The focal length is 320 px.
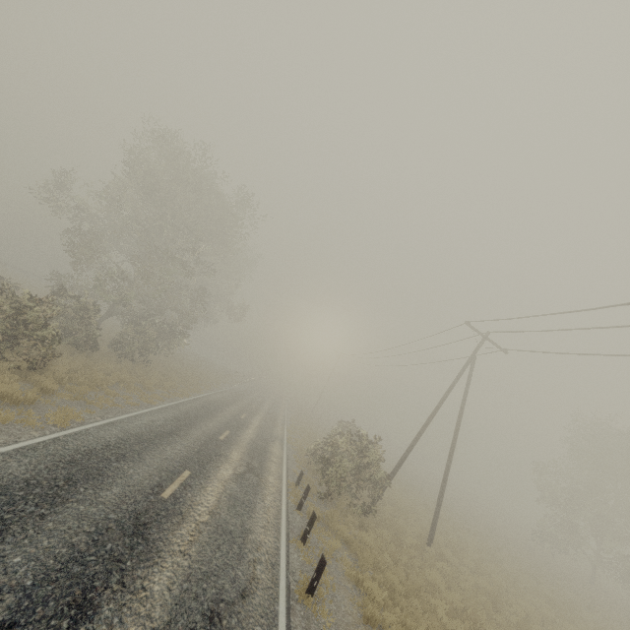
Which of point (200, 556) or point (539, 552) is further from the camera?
point (539, 552)

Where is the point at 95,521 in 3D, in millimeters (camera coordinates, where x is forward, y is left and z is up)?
(6391, 4443, -4184)

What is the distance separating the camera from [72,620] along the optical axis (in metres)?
4.39

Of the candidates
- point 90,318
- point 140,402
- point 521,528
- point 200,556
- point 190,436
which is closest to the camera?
point 200,556

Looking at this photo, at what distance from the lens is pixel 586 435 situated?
99.9 feet

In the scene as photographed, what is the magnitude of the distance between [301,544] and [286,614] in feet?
10.5

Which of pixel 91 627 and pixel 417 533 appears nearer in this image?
pixel 91 627

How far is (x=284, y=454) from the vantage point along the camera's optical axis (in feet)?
64.1

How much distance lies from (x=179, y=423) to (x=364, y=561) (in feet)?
31.9

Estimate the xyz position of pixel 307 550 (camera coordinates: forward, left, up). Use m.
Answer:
(10.00, 0.23, -7.48)

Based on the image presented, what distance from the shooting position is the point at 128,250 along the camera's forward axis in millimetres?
30125

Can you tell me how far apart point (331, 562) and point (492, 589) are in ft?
30.6

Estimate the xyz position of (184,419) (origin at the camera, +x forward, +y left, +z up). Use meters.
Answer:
(15.95, 6.61, -5.31)

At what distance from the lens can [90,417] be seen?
1149 cm

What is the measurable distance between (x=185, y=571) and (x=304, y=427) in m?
29.5

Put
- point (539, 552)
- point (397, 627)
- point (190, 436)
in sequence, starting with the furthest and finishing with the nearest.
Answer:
point (539, 552), point (190, 436), point (397, 627)

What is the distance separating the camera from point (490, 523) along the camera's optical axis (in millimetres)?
32906

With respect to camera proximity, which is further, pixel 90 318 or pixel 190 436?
pixel 90 318

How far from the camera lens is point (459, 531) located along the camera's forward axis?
22.5 metres

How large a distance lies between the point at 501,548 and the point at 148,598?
91.2 feet

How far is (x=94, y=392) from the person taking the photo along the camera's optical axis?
14188 millimetres
